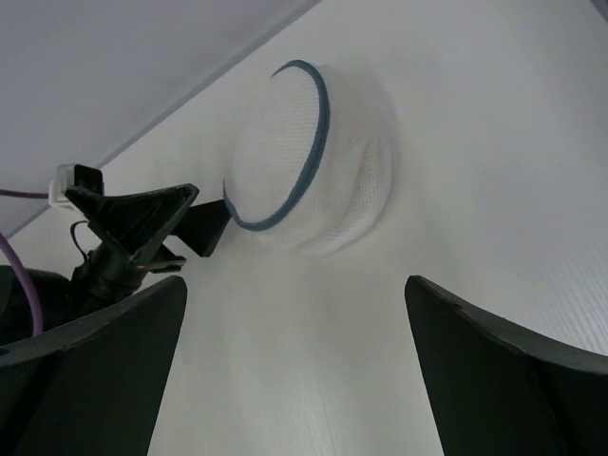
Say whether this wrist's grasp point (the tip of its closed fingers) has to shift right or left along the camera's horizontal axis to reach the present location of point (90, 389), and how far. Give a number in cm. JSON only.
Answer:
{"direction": "left", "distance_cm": 4.3}

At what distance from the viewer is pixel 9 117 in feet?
1.839

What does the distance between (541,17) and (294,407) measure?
47.1 centimetres

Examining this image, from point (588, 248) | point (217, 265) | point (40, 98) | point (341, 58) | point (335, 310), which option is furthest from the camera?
point (40, 98)

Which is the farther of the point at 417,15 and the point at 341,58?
the point at 341,58

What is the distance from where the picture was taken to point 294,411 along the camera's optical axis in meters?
0.408

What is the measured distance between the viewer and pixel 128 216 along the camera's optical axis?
336mm

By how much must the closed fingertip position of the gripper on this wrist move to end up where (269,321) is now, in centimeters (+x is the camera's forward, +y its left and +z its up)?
(29.5, 3.8, -8.8)

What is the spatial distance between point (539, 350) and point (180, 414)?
0.508 metres

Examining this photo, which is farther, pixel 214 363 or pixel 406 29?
pixel 214 363

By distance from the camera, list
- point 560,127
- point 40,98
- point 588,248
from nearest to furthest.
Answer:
point 588,248 < point 560,127 < point 40,98

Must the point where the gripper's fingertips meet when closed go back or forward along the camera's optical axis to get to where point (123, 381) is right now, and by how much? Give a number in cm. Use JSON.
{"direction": "back", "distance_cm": 5.2}

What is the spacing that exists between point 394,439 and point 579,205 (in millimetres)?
268

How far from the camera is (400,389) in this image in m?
0.357

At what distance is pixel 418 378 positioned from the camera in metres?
0.351

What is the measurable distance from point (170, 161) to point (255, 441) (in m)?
0.420

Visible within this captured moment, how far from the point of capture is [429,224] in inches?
14.64

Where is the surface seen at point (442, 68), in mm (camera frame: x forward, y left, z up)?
(395, -148, 174)

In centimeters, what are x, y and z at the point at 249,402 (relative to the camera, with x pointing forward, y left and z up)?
(43.8, 6.4, -20.2)

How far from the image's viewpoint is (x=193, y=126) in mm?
579

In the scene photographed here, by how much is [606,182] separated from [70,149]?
75.7 centimetres

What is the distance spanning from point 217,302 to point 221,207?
0.458 ft

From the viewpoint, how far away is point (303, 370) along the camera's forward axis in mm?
411

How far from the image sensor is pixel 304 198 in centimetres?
30.9

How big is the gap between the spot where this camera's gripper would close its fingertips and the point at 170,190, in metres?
0.225

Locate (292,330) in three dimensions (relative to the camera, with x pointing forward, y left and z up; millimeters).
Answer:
(427, 13, -113)

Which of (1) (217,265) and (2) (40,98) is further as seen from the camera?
(2) (40,98)
